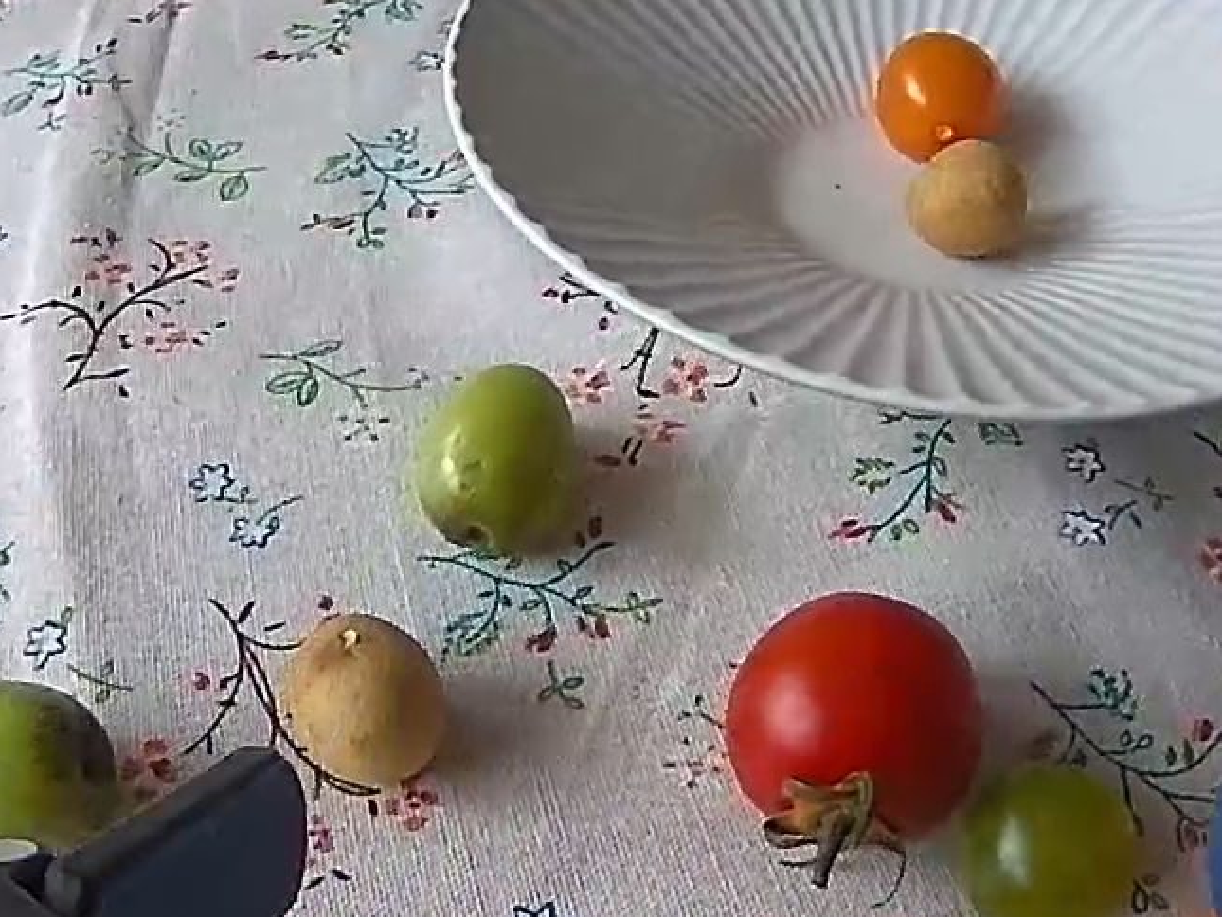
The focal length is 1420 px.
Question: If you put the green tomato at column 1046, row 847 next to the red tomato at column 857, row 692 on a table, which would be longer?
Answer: The red tomato.

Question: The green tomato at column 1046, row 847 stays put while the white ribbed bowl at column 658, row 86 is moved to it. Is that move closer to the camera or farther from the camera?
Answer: Closer.

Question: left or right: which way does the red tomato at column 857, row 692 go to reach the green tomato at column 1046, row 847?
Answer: Right.

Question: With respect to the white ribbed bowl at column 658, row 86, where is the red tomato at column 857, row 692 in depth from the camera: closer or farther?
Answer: Closer.

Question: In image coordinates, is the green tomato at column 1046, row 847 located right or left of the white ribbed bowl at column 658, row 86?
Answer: Right.

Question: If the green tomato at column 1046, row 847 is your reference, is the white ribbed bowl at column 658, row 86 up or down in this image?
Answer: Up.

